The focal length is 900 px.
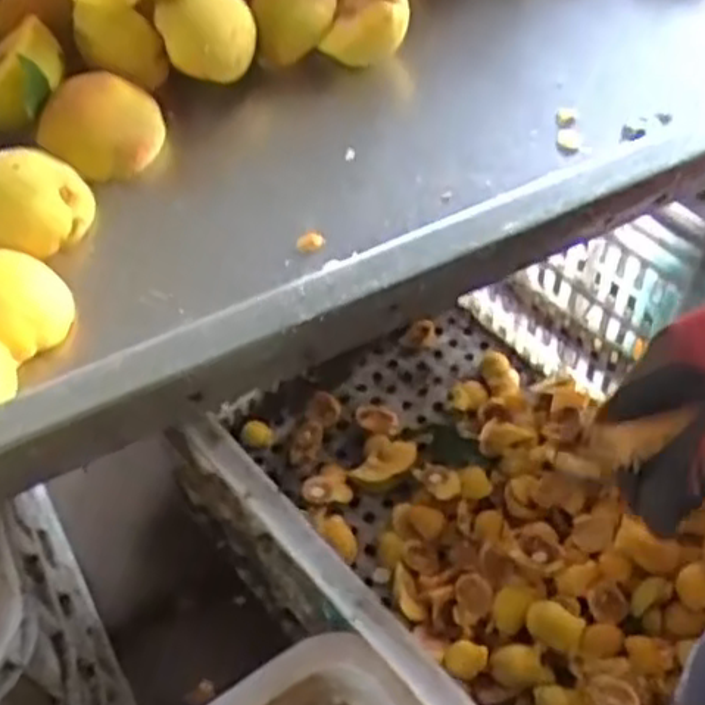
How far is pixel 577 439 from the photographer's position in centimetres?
80.0

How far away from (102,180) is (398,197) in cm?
15.5

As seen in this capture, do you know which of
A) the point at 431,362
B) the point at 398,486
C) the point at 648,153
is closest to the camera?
the point at 648,153

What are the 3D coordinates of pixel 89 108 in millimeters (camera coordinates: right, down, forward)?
(-135, -126, 463)

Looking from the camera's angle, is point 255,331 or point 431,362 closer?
point 255,331

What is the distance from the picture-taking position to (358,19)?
0.506m

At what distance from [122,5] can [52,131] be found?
74mm

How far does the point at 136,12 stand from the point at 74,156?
0.267 feet

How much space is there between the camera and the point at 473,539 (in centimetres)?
74.3

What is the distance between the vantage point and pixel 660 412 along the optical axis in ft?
1.378

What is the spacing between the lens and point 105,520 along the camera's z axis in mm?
837

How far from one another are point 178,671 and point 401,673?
37.5cm

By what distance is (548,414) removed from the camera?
2.632 feet

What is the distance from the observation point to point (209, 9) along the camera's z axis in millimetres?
470

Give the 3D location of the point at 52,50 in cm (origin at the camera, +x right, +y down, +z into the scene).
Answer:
(-15.7, -15.8, 47.2)

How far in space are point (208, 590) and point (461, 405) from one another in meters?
0.284

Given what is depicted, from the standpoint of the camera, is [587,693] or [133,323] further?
[587,693]

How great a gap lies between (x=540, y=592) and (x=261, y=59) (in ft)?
1.479

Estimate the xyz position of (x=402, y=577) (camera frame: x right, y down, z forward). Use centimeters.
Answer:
(4.1, 18.4, 73.9)

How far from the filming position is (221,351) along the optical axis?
0.353m

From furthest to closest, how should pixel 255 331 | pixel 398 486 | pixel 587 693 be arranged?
pixel 398 486 → pixel 587 693 → pixel 255 331

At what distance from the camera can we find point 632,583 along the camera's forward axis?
2.238 feet

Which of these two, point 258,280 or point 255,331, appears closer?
point 255,331
